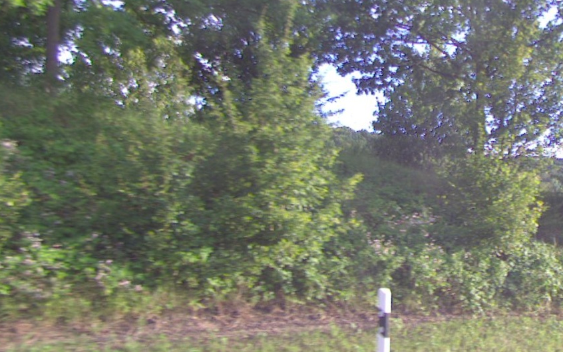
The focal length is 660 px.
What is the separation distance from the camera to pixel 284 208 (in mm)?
9268

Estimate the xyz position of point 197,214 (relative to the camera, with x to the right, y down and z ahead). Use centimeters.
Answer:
(-126, 59, 1056)

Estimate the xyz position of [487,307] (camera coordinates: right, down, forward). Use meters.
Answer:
(3.51, 2.15, 10.69)

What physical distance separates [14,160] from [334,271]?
5.01 metres

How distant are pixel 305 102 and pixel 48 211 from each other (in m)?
3.96

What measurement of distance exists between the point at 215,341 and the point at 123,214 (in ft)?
7.67

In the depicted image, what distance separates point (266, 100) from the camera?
1026 centimetres

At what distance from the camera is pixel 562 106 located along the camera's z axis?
1280 centimetres

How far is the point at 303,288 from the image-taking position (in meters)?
9.85

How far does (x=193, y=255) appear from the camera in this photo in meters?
9.23

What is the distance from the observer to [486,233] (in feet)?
37.3

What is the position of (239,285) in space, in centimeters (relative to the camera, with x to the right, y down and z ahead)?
(-59, 153, 959)

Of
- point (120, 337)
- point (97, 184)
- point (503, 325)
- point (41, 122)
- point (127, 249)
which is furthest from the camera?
point (41, 122)

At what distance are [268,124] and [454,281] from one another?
4009 mm

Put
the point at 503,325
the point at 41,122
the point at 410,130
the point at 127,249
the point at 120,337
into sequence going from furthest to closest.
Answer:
the point at 410,130 → the point at 41,122 → the point at 503,325 → the point at 127,249 → the point at 120,337

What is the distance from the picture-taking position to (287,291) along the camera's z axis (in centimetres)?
966

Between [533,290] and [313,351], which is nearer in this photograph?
[313,351]

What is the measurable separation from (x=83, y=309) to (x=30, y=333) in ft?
2.37

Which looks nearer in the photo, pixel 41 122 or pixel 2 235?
pixel 2 235

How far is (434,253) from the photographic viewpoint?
10597mm

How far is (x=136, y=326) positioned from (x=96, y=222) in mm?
1781

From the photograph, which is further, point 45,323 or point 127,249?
point 127,249

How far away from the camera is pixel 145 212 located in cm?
941
